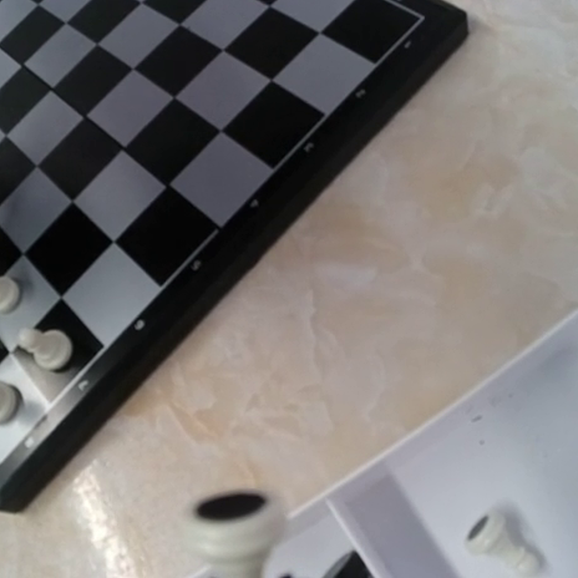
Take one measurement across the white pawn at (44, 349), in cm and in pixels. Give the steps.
Real size ≈ 1.4 cm
Edge pixels: (44, 367), (46, 331)
Apparent size = √((46 - 44)² + (367 - 331)²) = 36 px
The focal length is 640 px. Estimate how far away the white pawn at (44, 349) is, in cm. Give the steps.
Depth = focal length · real size / apparent size = 640 · 1.4 / 36 = 24.9 cm
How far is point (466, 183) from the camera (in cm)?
24.2
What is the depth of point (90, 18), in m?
0.316
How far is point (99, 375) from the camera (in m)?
0.239
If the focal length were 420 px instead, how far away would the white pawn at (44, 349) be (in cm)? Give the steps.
Depth = focal length · real size / apparent size = 420 · 1.4 / 36 = 16.3 cm
